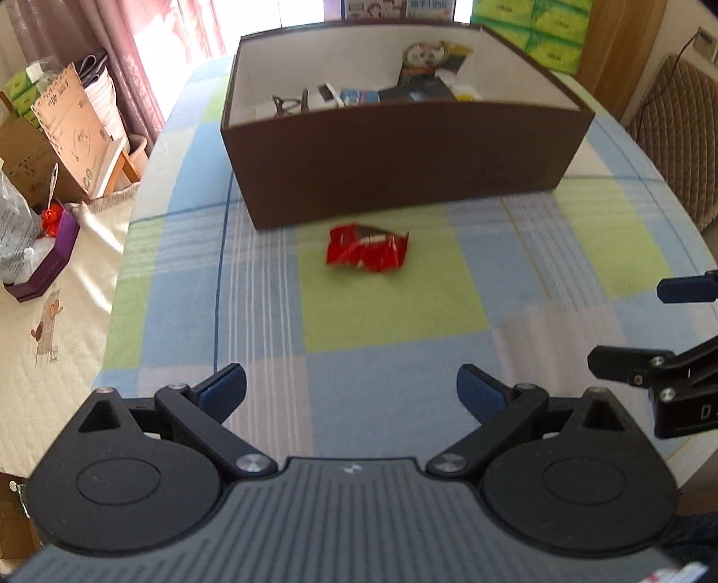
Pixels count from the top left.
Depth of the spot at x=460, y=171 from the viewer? 11.2 in
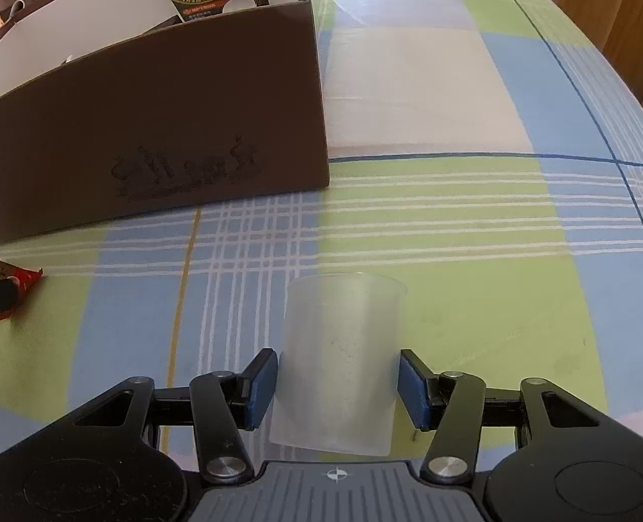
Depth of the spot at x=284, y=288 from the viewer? 7.6 in
